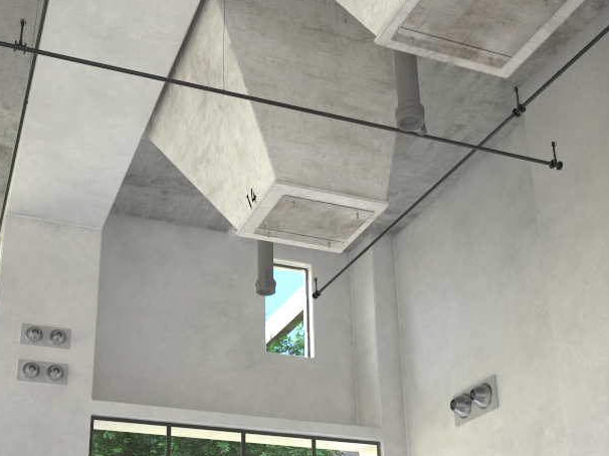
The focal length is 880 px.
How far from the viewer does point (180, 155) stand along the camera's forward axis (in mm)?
10476

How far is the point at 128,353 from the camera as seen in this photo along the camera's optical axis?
44.0 feet

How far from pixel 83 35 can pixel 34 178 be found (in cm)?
305

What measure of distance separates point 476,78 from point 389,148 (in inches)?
120

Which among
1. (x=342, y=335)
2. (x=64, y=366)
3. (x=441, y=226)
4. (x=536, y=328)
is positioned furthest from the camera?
(x=342, y=335)

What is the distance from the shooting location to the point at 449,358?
13.1 meters

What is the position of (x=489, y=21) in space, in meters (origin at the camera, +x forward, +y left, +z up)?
(6.79, -1.34, 1.48)

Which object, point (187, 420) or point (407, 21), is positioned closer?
point (407, 21)

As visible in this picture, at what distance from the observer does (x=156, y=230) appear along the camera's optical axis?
14578 mm

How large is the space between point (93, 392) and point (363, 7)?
7.96 meters

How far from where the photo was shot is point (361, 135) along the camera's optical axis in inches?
359

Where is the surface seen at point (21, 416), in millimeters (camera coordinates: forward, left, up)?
(11539, 3821, -2523)

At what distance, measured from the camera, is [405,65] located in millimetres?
7487

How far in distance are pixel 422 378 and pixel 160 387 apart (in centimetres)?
408

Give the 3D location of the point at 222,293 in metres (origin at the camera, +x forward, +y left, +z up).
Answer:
(14.53, 1.35, -1.09)

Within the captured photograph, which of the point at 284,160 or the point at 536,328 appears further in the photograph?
the point at 536,328

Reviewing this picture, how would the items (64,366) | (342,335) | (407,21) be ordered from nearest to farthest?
(407,21), (64,366), (342,335)

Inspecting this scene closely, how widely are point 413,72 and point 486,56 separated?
0.62m

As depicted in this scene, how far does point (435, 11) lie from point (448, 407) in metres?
7.53

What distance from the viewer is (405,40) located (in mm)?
6937

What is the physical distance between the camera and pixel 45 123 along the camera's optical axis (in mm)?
10920

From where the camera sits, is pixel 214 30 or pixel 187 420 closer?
pixel 214 30

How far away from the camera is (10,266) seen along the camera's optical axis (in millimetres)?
12451
